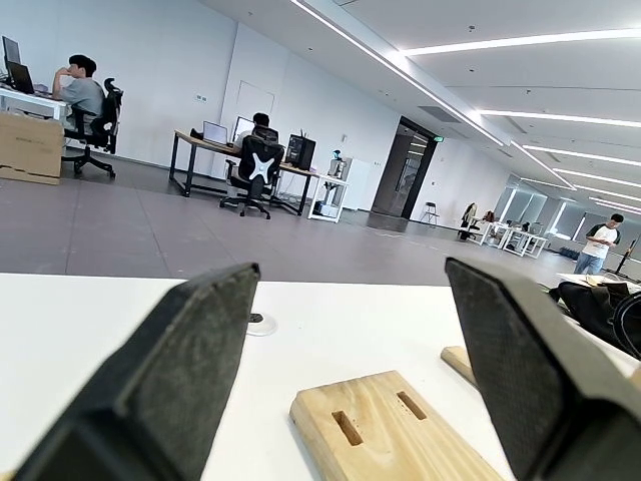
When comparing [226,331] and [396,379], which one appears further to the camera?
[396,379]

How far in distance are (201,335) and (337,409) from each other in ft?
0.836

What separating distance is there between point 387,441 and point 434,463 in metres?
0.041

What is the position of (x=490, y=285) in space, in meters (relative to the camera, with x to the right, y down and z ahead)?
(0.034, 0.007, 0.069)

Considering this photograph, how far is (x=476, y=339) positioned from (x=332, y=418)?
237 millimetres

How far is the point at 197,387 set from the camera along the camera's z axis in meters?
0.062

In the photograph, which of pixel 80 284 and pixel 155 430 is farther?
pixel 80 284

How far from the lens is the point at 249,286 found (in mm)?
91

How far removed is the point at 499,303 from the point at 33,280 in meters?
0.525

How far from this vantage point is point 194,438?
6.1cm

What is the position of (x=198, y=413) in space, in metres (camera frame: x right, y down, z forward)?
(-0.029, 0.032, 0.062)

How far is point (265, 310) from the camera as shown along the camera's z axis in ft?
1.610

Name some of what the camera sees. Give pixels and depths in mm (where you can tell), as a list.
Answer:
- cardboard box (29, 144)
- pale slotted board (390, 430): 277 mm
- white table (121, 322)

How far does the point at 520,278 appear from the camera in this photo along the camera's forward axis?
2.73 inches

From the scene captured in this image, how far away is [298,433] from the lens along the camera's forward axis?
0.290m

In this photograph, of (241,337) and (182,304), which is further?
(241,337)

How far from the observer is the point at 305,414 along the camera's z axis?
27.6cm

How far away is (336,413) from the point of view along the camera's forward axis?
282 millimetres
